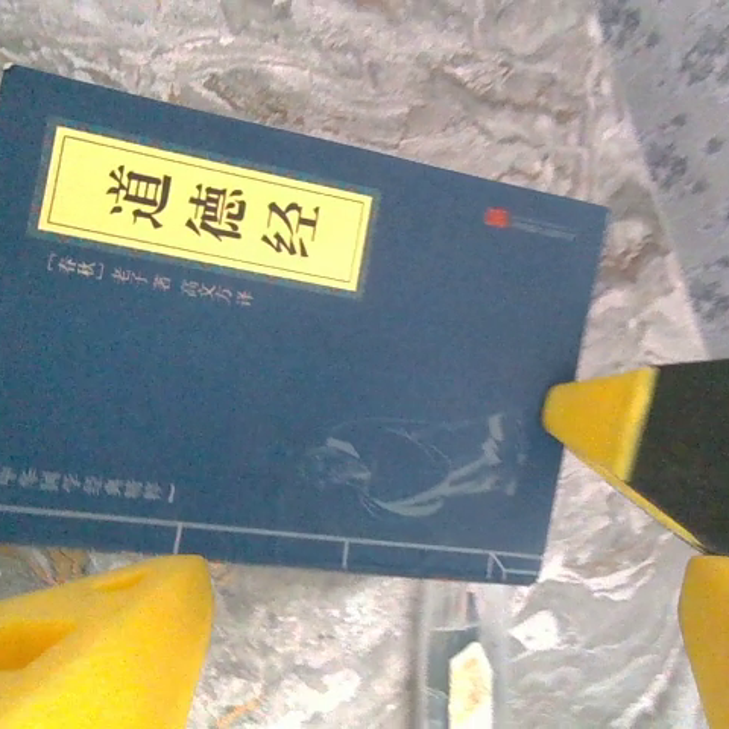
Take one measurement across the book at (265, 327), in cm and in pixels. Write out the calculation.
True size ≈ 12.9 cm
Endpoints: (221, 559), (303, 136)
Size in pixels = sqrt((303 - 221)^2 + (559 - 136)^2) = 431 px
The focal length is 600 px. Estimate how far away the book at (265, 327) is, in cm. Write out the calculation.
Depth = focal length * true size / size in pixels = 600 * 12.9 / 431 = 18.0 cm
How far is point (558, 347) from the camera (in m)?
0.204
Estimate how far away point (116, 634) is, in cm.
6.8
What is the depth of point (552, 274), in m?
0.203
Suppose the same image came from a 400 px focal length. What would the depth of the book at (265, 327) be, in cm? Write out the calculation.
Depth = focal length * true size / size in pixels = 400 * 12.9 / 431 = 12.0 cm
